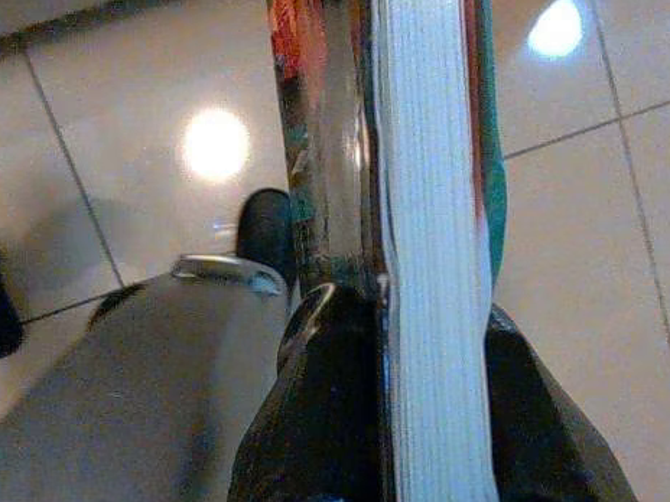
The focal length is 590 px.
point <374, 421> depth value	6 cm.
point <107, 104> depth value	60 cm.
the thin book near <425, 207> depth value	7 cm.
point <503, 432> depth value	6 cm.
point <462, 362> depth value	6 cm.
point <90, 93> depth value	60 cm.
